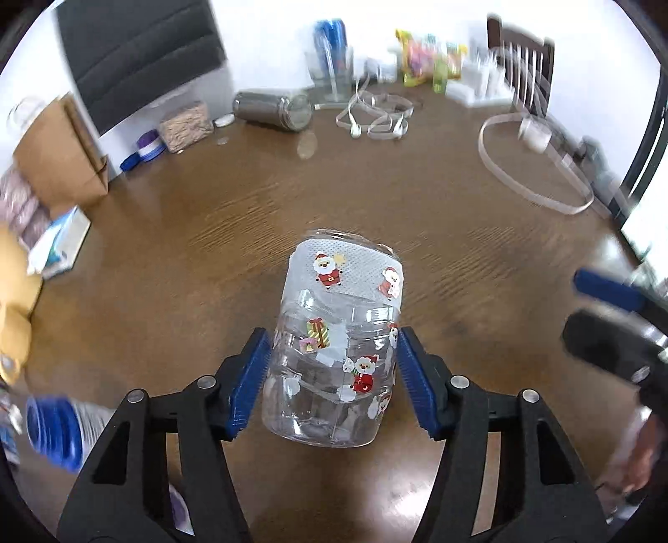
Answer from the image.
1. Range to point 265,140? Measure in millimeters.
337 millimeters
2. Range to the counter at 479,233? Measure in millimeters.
206 millimeters
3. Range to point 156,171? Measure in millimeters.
348 millimeters
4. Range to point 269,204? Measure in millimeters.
252 millimeters
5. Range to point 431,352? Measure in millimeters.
157 millimeters
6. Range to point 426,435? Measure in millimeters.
127 millimeters
